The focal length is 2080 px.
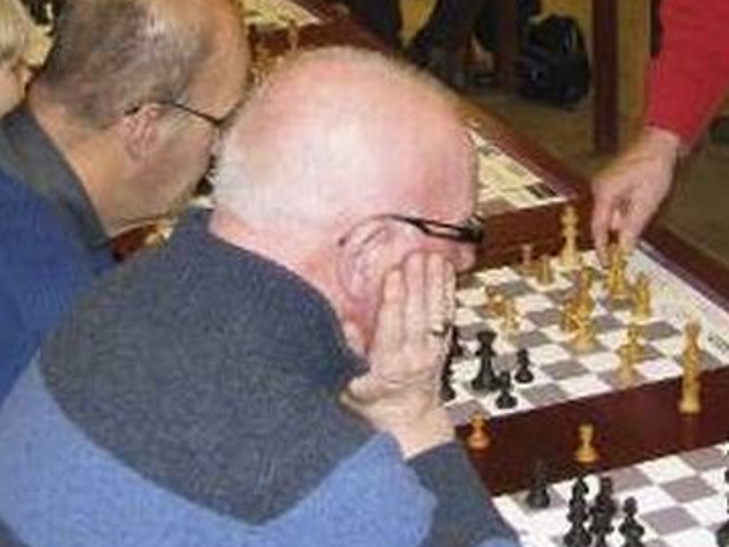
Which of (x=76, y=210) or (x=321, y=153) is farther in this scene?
(x=76, y=210)

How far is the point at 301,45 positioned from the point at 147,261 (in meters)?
2.51

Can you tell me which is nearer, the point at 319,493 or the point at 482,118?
the point at 319,493

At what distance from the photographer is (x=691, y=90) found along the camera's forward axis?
2.89 meters

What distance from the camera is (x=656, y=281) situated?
2958mm

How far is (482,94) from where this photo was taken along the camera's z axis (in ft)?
22.4

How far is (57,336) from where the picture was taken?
5.64 ft

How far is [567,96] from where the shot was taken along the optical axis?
21.8ft

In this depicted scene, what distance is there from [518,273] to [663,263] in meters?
0.21

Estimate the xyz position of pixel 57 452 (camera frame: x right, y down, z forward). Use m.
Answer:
(-0.24, 0.14, 1.63)

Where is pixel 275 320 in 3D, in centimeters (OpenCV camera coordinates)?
(-7, 4, 170)

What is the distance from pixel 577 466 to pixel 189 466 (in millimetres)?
939

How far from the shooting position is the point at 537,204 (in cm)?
330

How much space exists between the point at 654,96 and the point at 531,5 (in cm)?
402

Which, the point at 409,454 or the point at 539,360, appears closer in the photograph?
the point at 409,454

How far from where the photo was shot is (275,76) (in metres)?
1.88

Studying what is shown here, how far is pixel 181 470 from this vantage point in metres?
1.60

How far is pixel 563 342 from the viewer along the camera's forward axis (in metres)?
2.79

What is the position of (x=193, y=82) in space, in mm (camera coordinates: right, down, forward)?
(-217, -244, 2668)

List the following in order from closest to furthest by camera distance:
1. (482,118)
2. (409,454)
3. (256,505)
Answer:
(256,505) < (409,454) < (482,118)

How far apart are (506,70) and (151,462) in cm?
530

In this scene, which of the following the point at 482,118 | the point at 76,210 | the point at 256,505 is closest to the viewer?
the point at 256,505

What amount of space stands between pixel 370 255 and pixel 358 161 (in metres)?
0.08
